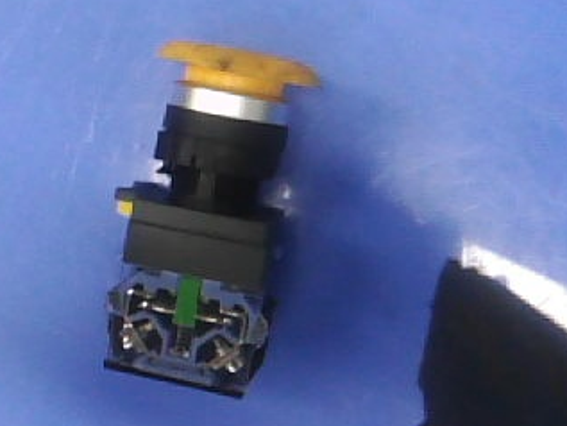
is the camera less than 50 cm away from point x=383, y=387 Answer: yes
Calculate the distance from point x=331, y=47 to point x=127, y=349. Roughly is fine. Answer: 9 cm
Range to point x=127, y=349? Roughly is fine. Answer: 20 cm
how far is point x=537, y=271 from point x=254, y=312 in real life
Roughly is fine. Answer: 7 cm
